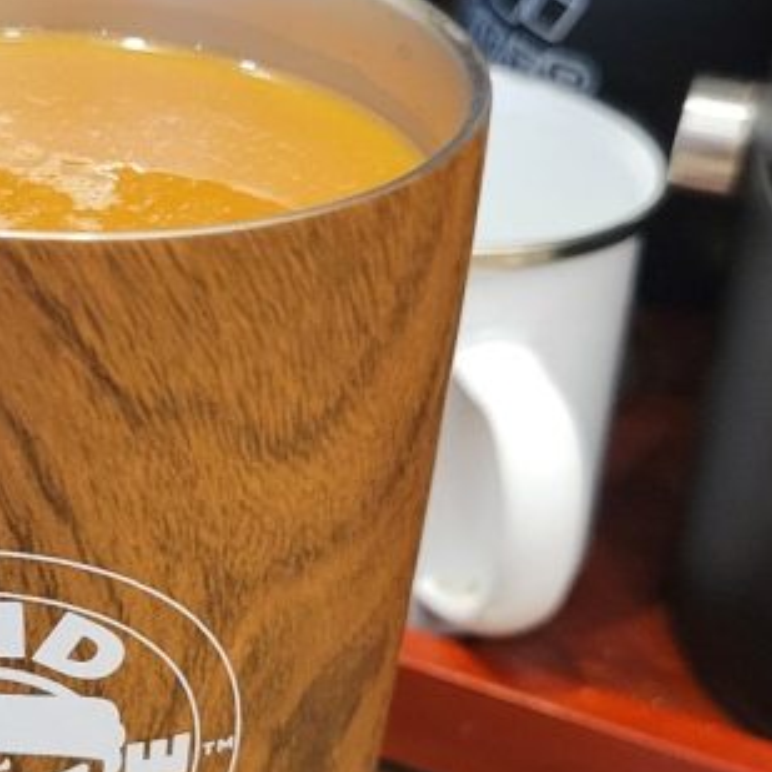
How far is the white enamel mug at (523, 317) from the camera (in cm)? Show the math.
Endpoints: (584, 95), (501, 639)
Actual size ≈ 11.9 cm
Apparent size = √((584 − 501)² + (639 − 95)²) = 550 px
Focal length ≈ 2070 px
Distance = focal length × actual size / apparent size = 2070 × 11.9 / 550 = 44.8 cm
